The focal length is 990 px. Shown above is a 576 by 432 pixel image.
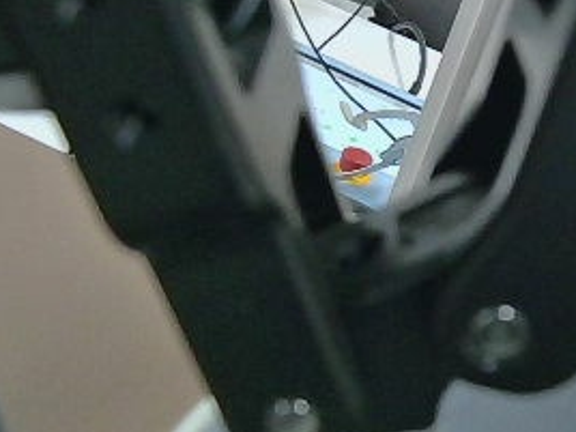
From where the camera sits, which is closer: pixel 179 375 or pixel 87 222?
pixel 179 375

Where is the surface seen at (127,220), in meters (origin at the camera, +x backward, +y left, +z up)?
(-0.089, 0.014, 0.000)

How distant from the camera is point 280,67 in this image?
0.319 ft

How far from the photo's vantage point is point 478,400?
159mm

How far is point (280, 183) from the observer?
0.302 ft

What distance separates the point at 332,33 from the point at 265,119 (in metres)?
1.134

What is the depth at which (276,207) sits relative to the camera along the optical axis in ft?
0.295

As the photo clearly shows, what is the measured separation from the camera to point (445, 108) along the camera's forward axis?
1.681 feet

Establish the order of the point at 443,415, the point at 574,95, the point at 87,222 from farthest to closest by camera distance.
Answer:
the point at 87,222 > the point at 443,415 > the point at 574,95

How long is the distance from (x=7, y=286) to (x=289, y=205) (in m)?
0.480

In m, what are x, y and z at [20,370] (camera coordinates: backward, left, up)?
(-0.502, 0.126, -0.074)

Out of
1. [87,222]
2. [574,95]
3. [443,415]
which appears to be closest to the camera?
[574,95]

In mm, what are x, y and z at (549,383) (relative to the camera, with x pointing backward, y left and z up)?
(-94, -25, -16)

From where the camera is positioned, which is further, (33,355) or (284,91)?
(33,355)

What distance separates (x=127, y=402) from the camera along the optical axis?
0.501 meters

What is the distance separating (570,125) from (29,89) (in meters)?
0.047

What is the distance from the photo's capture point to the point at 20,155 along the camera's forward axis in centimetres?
65.0

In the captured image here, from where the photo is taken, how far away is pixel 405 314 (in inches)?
3.77

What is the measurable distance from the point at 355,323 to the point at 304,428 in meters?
0.012

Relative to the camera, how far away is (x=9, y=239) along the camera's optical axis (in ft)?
1.906

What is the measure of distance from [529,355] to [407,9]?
4.165ft

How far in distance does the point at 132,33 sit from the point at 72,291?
490mm

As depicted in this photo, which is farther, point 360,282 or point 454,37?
point 454,37
